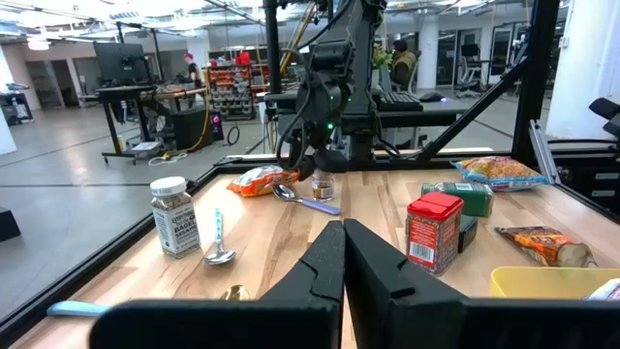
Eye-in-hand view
Prompt: Of left or right, which half of the picture contains the lid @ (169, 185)?
Response: Left

Prompt: If the gripper visits the lid and then comes home, is the outward part of the trip rightward as seen from the wrist camera?
Response: No

